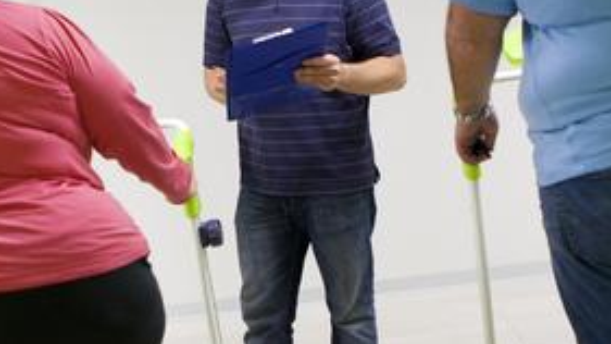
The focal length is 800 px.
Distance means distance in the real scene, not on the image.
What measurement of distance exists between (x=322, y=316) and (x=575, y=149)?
238 cm

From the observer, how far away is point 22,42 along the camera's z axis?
4.12 ft

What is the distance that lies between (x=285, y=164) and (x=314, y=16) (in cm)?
40

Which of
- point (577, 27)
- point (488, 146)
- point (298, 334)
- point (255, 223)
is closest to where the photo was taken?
point (577, 27)

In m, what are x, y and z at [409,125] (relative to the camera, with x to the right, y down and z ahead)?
(0.43, -0.20, 3.48)

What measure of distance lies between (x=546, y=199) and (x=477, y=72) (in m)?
0.24

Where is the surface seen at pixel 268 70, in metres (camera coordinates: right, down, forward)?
(-0.09, -0.23, 1.83)

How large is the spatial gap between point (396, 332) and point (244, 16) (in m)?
1.59

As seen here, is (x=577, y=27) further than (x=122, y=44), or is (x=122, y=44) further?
(x=122, y=44)

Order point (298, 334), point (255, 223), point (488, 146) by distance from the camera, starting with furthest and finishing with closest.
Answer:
point (298, 334) → point (255, 223) → point (488, 146)

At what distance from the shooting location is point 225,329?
3475 mm

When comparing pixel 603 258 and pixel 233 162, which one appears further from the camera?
pixel 233 162

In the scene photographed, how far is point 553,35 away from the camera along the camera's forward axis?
1240mm

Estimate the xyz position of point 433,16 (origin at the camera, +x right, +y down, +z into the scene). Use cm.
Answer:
(52, -65, 338)

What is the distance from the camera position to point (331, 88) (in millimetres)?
2036

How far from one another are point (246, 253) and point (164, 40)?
1.47 meters

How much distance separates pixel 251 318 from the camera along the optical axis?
2294mm

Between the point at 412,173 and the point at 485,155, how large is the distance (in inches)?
72.4

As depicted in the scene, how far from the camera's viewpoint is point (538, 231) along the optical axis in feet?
11.8

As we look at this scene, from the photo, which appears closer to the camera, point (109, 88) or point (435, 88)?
point (109, 88)

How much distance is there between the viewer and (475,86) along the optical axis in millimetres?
1439

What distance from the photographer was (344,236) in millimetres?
2201

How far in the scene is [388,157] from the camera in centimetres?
352
